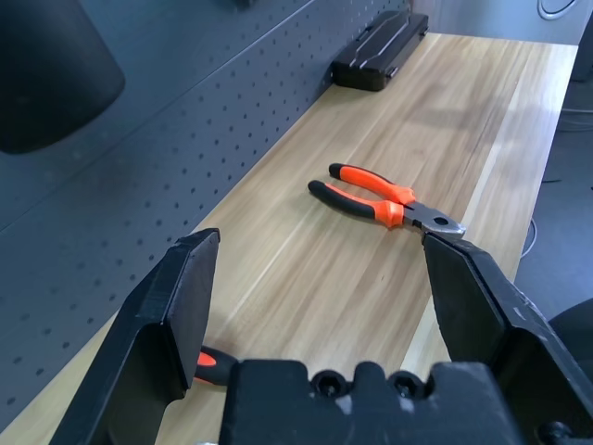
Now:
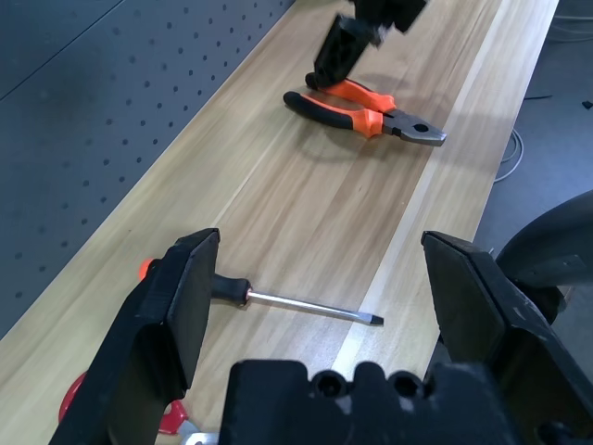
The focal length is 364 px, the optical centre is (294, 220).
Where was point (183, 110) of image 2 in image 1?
[214, 194]
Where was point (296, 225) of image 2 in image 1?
[319, 312]
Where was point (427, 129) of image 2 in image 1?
[447, 222]
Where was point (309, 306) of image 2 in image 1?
hidden
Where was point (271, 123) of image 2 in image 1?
[296, 209]
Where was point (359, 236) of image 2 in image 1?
[383, 327]
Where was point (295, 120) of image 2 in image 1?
[318, 207]
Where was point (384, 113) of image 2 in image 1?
[405, 205]
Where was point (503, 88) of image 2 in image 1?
[517, 185]
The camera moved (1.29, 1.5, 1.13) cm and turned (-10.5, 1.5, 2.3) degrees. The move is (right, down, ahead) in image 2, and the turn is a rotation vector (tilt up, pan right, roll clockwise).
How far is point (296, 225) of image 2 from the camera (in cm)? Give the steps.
In image 1: (319, 312)
Lens distortion: small
Corrected for the turn = (319, 312) rotated by (10.5, -1.5, -2.3) degrees = (311, 243)
Disparity in y = 243 - 225 = 18 px
Pixels from centre = 243 - 220 = 23 px
Depth = (focal length · move down - pixels from centre · move ahead) / disparity = (364 · 1.5 - 23 · 1.13) / 18 = (546 - 25.99) / 18 = 520.01 / 18 = 28.9 cm
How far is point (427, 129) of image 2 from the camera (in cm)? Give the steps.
In image 1: (447, 222)
Lens distortion: small
Corrected for the turn = (447, 222) rotated by (10.5, -1.5, -2.3) degrees = (437, 149)
Disparity in y = 149 - 129 = 20 px
Pixels from centre = 149 - 220 = -71 px
Depth = (focal length · move down - pixels from centre · move ahead) / disparity = (364 · 1.5 - (-71) · 1.13) / 20 = (546 - (-80.23)) / 20 = 626.23 / 20 = 31.3 cm
